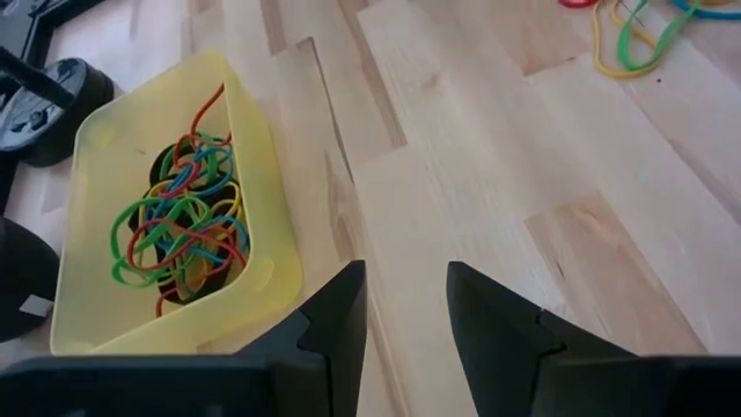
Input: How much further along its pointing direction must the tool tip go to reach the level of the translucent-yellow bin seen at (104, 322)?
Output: Approx. 8.6 centimeters.
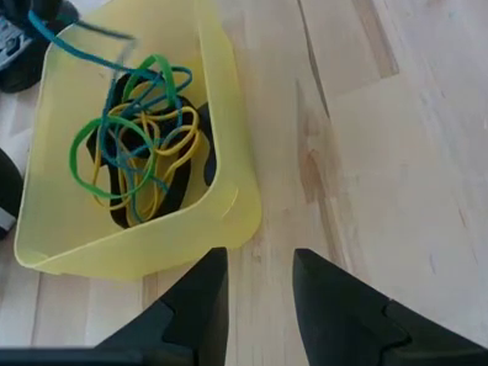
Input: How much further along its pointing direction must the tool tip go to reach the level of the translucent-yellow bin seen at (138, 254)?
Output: Approx. 8.6 centimeters.
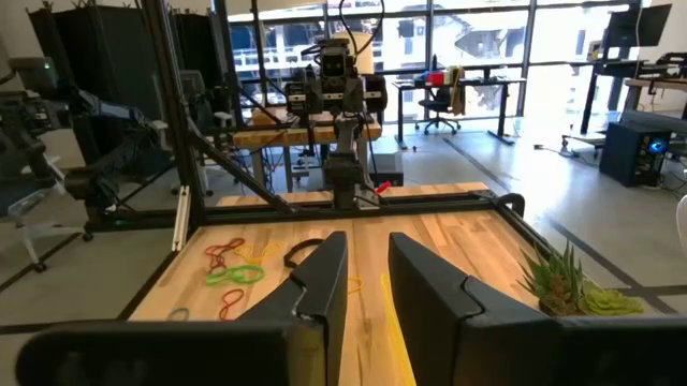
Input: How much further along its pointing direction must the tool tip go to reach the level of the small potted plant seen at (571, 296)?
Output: Approx. 25.3 centimeters.
